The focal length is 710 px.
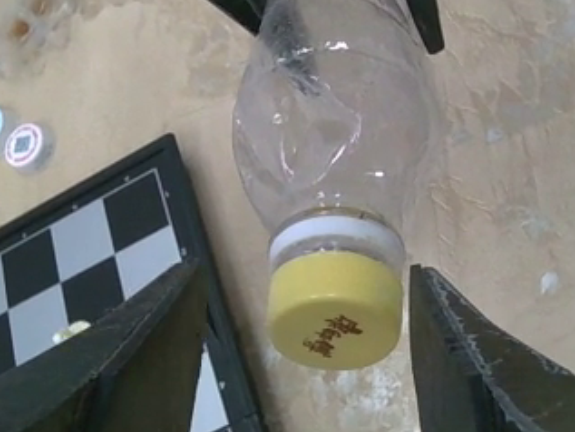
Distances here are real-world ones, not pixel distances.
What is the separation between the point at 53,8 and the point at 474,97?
29.3 cm

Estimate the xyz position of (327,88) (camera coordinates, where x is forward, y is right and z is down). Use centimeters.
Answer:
(17.1, 1.0, -3.1)

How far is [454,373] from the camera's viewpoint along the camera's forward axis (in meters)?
0.094

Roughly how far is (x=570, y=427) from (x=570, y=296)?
0.831ft

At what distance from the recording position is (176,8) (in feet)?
1.463

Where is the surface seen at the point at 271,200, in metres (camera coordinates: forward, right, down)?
(0.171, -0.004, -0.004)

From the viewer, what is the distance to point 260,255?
371 mm

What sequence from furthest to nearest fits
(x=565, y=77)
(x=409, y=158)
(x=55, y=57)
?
(x=55, y=57) → (x=565, y=77) → (x=409, y=158)

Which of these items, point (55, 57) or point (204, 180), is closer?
point (204, 180)

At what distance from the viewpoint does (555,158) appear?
12.70 inches

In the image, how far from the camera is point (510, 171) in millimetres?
330

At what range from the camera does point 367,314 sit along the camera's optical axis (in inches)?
5.77

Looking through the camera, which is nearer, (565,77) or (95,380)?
(95,380)

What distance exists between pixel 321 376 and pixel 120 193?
14.9cm

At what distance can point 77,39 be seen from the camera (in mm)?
473

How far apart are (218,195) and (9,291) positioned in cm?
12.7

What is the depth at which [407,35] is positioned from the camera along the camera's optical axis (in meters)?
0.187

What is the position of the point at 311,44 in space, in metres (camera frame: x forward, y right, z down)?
(0.180, 0.006, -0.044)

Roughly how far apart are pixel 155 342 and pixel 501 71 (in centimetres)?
28.3

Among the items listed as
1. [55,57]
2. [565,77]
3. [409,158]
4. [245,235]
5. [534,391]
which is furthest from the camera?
[55,57]

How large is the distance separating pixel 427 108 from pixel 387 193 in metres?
0.027

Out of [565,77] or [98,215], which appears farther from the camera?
[98,215]

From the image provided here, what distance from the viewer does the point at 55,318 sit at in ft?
1.268
